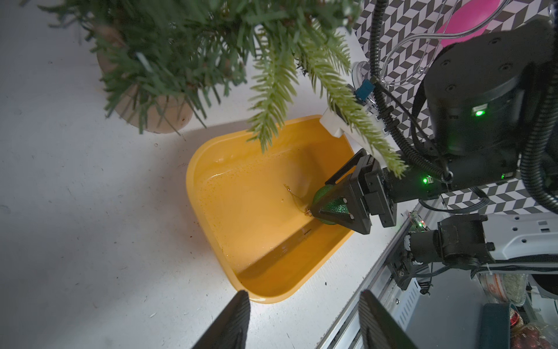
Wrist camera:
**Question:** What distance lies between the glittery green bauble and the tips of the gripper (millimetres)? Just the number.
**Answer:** 167

